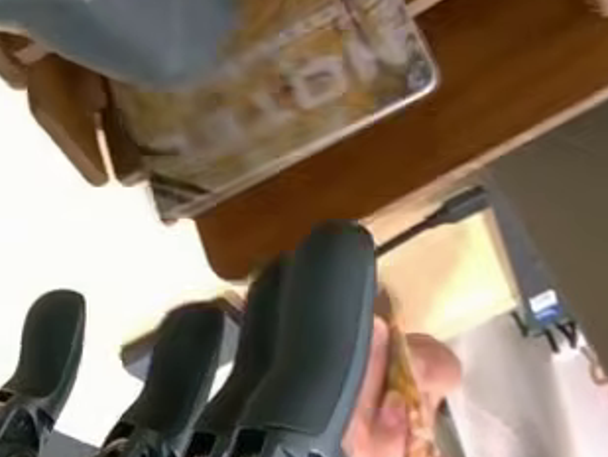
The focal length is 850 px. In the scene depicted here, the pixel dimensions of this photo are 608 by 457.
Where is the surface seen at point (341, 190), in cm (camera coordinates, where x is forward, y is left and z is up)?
(18.2, -0.7, 0.8)

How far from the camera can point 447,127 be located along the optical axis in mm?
179

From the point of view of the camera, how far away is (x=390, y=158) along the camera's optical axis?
18.1 centimetres

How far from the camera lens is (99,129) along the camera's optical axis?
0.170 metres

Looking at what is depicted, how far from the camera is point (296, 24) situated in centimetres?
15.9

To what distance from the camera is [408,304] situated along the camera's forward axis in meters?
0.549

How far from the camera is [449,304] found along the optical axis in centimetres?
56.8

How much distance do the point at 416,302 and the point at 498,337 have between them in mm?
411

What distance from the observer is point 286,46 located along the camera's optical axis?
15.9cm

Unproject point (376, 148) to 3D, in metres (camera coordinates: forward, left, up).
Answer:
(0.183, -0.015, 0.016)

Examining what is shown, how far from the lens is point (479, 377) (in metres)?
0.923

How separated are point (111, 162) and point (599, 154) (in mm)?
255

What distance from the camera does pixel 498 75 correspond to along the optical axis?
0.587ft

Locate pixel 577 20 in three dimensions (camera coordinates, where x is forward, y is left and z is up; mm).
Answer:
(176, -53, 40)
